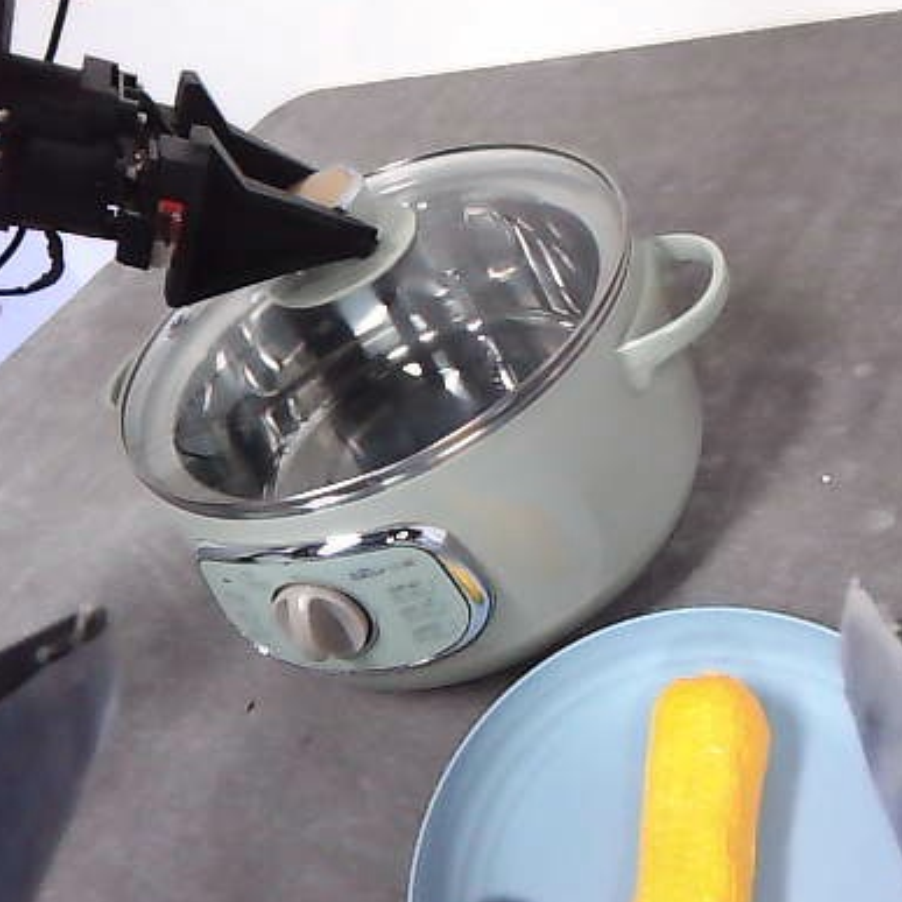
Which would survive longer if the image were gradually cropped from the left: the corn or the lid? the corn
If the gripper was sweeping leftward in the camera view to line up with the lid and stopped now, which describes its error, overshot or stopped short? stopped short
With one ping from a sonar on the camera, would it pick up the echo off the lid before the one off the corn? no
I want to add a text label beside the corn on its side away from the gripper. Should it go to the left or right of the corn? right
